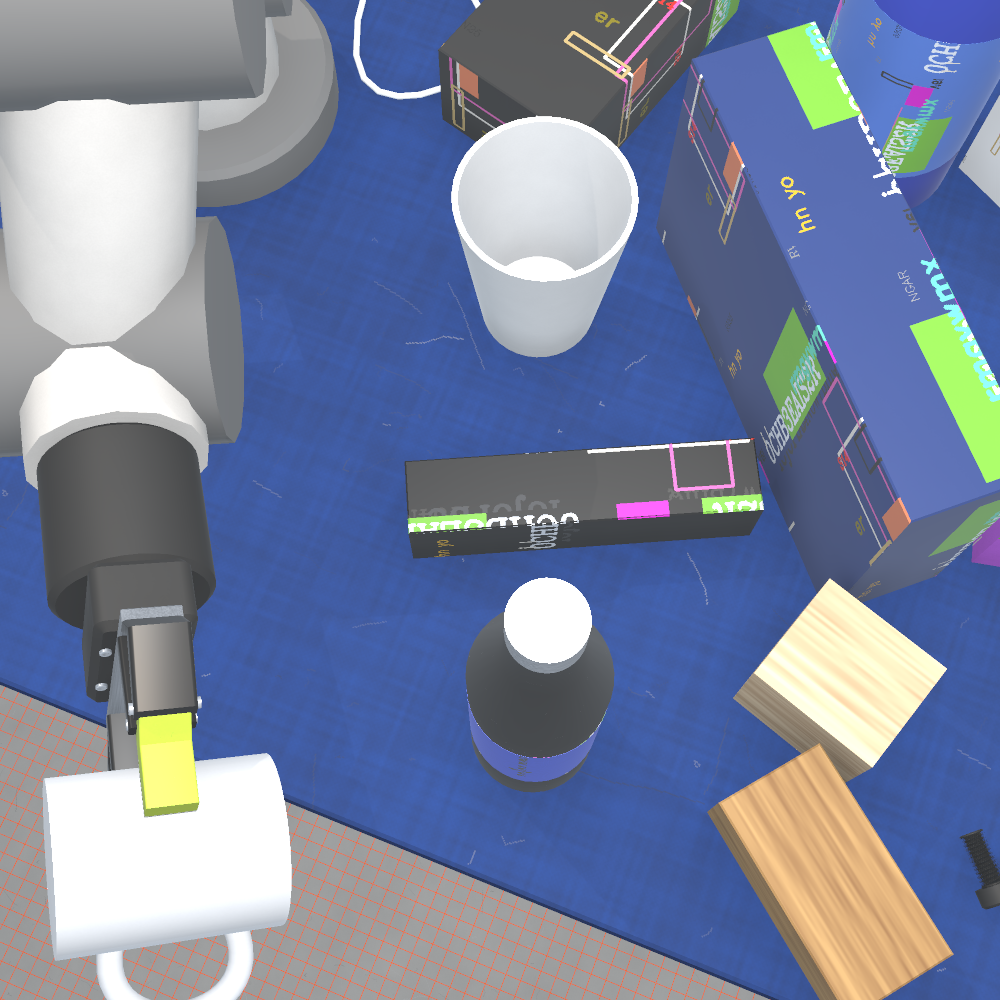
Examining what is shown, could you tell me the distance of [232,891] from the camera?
53.9 centimetres

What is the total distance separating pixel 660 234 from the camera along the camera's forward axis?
79.4 cm

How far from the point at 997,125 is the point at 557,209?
0.238 m

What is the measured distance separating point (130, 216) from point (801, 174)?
0.945 feet

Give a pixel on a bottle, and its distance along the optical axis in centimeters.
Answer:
(538, 687), 52.6 centimeters

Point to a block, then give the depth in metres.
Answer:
[840,682], 0.656 metres

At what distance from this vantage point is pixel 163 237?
0.607 metres

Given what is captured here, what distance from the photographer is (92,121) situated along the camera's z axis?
1.796 feet

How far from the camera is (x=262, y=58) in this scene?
576 mm

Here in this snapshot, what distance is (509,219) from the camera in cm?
75.1

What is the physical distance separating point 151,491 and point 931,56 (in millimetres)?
405

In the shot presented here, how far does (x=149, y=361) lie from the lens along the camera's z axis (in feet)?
2.079

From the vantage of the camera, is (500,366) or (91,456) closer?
(91,456)

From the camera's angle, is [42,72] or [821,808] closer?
[42,72]

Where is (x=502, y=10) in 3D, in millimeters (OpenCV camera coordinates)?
(1, -260, 765)

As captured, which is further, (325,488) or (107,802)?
(325,488)

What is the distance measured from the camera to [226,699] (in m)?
0.715

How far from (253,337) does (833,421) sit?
0.321 metres

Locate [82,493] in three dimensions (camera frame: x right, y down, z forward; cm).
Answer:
(-17.5, -0.3, 60.5)
